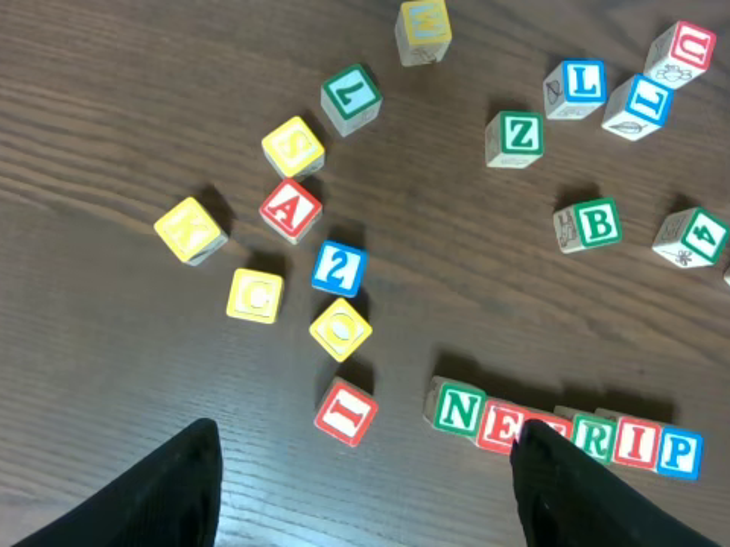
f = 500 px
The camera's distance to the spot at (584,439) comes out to 31.8 centimeters.
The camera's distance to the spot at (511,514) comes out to 34.0 centimeters.
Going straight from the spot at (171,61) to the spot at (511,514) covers 39.3 centimeters.
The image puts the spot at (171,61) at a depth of 34.0 centimeters.
